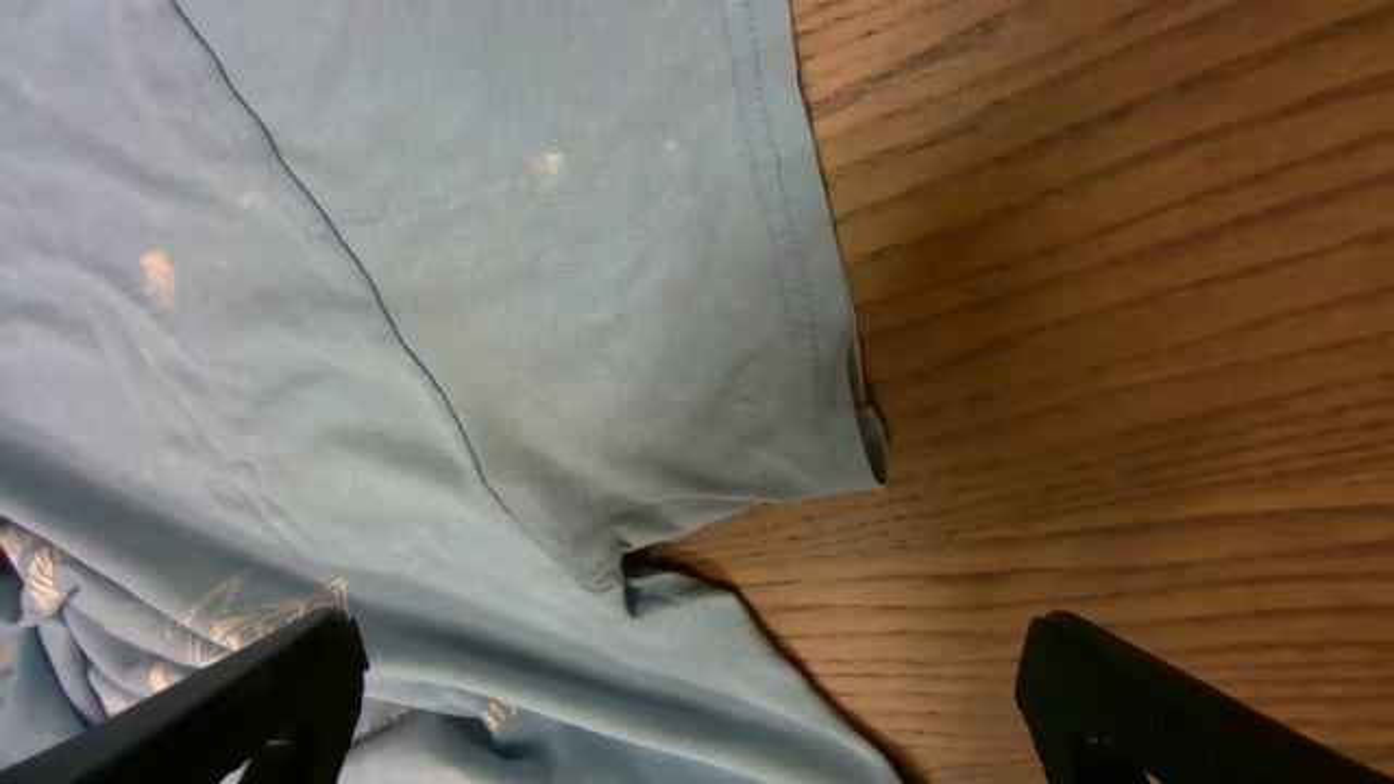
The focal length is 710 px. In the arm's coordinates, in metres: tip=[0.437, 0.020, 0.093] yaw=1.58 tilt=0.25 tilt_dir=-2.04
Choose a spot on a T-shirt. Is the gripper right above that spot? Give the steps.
T-shirt: pixel (428, 336)
Spot straight below the gripper: (776, 410)
Gap right in the picture ≈ -0.103 m
Gap up in the picture ≈ 0.013 m
Picture right, in the arm's axes = (cos(yaw), sin(yaw)) = (cos(1.58), sin(1.58)) = (-0.009, 1.000)
Picture up, in the arm's axes = (-sin(yaw), cos(yaw)) = (-1.000, -0.009)
Move = gap right × picture right + gap up × picture up = -0.103 × (-0.009, 1.000) + 0.013 × (-1.000, -0.009) = (-0.012, -0.103) m
New position = tip + move = (0.437, 0.020) + (-0.012, -0.103) = (0.425, -0.083) m
Distance to move = √((-0.012)² + (-0.103)²) = 0.104 m
Lined up (within 0.02 m)? 0.104 ≥ 0.02, so no
